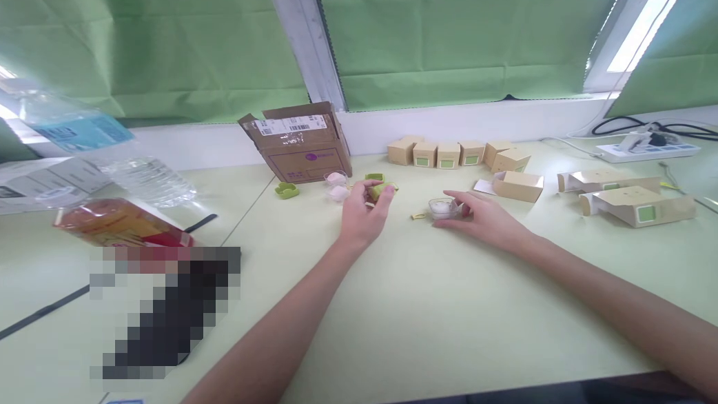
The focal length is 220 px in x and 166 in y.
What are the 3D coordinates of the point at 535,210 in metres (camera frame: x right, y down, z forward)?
(0.329, 0.024, 0.366)

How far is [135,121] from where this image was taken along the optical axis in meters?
0.732

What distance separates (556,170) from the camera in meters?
0.438

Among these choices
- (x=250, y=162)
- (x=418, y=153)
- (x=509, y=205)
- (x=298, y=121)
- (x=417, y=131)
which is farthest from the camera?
(x=250, y=162)

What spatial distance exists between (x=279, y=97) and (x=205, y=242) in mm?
524

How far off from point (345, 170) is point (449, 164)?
25.5 centimetres

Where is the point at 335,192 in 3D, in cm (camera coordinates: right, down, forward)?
(-4.5, -2.7, 46.4)

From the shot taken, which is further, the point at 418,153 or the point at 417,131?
the point at 417,131

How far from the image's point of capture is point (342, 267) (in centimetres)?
30.4

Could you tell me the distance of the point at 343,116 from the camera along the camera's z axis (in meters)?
0.616

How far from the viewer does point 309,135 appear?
0.458 metres

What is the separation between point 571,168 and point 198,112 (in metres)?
1.032

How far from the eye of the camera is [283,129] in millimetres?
455

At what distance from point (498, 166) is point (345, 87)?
0.497 metres

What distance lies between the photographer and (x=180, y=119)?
72.0 cm

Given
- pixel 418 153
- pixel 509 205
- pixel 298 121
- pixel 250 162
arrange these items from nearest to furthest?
1. pixel 509 205
2. pixel 298 121
3. pixel 418 153
4. pixel 250 162

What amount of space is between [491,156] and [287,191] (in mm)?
478

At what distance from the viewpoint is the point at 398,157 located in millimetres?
549

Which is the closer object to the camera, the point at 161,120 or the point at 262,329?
the point at 262,329

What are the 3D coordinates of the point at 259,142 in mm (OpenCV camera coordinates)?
(-200, -164, 479)

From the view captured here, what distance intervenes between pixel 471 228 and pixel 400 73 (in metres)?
0.569

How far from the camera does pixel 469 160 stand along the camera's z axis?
502mm

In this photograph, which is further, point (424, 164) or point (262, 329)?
point (424, 164)
